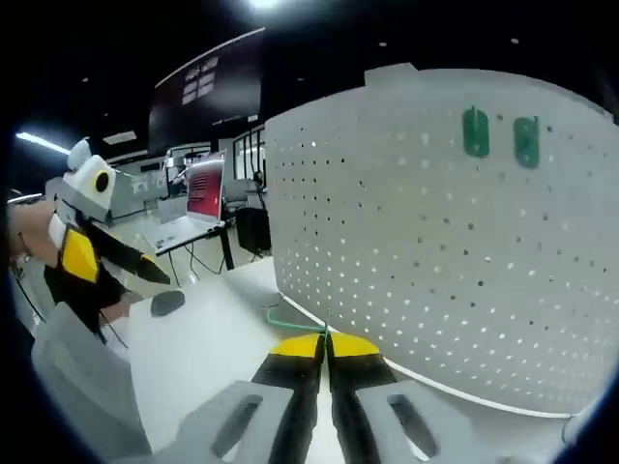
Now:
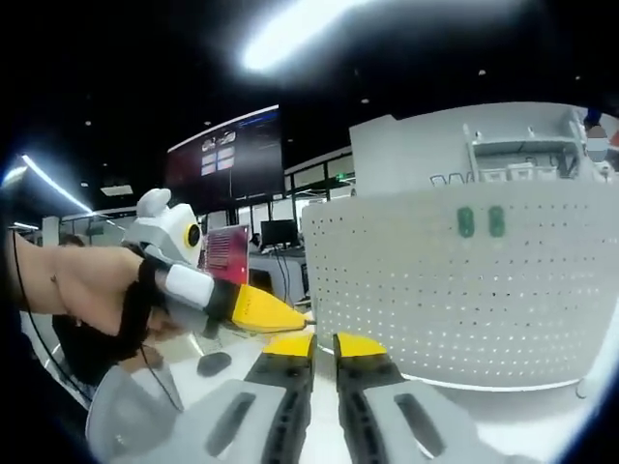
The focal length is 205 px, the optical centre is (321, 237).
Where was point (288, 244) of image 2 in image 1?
hidden
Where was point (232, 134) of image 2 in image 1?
[215, 60]
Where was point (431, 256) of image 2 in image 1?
[421, 182]
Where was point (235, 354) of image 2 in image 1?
[193, 293]
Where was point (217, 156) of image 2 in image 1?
[198, 83]
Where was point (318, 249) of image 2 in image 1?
[279, 171]
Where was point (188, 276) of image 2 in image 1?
moved
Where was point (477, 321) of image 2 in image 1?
[477, 302]
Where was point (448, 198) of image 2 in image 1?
[451, 97]
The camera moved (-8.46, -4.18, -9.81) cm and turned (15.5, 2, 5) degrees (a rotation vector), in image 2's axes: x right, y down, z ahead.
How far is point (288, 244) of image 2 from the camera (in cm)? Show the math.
In image 1: hidden, so can't triangulate
Depth ≈ 315.2 cm
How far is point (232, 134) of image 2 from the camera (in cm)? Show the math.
In image 1: (215, 60)
Lens distortion: too large to triangulate
Depth ≈ 64.3 cm
